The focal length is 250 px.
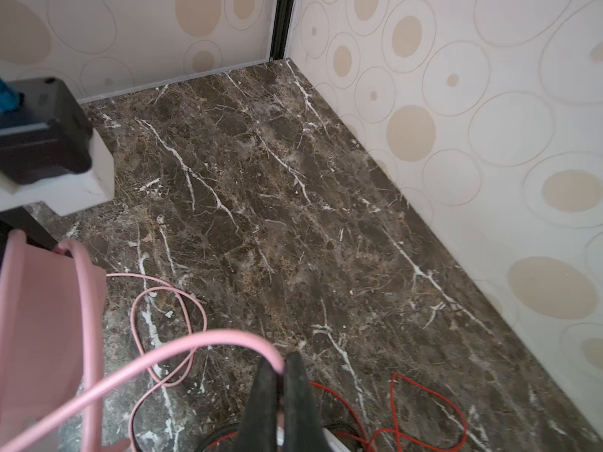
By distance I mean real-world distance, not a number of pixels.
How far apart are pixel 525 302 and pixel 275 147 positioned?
541mm

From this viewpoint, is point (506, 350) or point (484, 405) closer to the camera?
point (484, 405)

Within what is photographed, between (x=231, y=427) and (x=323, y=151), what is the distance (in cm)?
49.6

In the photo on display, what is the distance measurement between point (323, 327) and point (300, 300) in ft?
0.175

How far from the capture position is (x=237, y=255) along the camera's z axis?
427 mm

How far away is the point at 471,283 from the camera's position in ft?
1.751

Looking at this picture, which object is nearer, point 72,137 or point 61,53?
point 72,137

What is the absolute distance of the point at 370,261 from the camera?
0.493 m

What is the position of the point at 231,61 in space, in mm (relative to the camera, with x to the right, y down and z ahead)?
(-192, -421, 674)

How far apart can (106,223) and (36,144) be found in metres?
0.375

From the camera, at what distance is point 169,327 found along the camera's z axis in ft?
1.165

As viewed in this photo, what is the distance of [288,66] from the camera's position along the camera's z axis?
2.242 ft

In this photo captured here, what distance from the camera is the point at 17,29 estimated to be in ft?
1.270

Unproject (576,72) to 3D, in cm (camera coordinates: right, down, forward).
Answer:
(33.0, -17.4, 33.5)

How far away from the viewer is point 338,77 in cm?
61.0

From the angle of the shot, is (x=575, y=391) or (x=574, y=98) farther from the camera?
(x=575, y=391)

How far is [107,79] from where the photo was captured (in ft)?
1.718

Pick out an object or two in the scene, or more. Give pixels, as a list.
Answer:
- pink cable [232,334]
